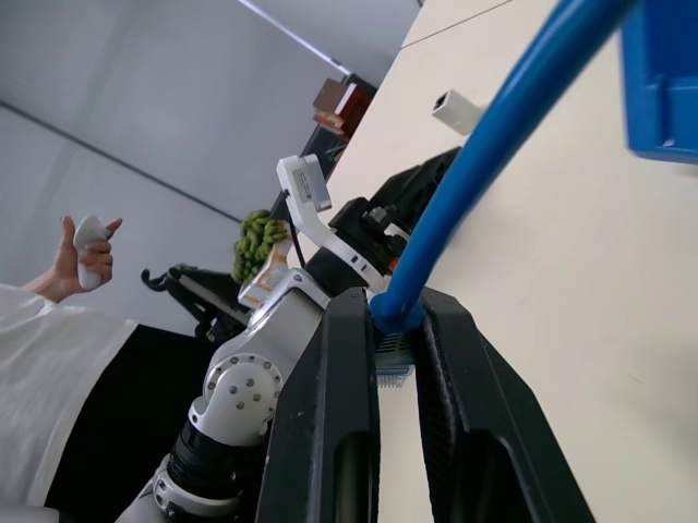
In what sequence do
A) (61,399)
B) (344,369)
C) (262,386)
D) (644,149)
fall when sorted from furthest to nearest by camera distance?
(61,399) → (262,386) → (644,149) → (344,369)

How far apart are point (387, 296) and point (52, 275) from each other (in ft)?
2.76

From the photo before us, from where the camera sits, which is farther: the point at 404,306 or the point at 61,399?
the point at 61,399

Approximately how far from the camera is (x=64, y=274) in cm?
74.7

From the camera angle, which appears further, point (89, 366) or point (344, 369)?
point (89, 366)

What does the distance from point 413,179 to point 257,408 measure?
17.2 centimetres

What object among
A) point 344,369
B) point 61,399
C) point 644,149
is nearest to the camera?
point 344,369

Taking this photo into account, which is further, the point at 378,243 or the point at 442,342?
the point at 378,243

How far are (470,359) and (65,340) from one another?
76.5 cm

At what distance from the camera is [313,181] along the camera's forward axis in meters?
0.26

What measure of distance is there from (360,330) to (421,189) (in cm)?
22.2

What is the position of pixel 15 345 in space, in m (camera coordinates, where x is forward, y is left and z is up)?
(0.623, 0.480, -0.125)

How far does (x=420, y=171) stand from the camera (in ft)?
0.94

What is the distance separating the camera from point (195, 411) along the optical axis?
255mm

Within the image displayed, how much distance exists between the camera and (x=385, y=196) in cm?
29.4

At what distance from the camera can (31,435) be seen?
1.855 feet

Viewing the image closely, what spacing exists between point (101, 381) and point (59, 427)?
0.09 metres

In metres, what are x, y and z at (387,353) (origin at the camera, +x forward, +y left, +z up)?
(0.085, -0.009, -0.018)

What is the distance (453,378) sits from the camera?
64mm

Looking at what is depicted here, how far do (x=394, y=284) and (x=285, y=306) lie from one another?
7.29 inches

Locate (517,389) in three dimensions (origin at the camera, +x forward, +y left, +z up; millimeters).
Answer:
(65, -26, -19)

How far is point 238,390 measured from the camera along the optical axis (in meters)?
0.24

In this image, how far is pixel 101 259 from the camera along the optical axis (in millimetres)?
767
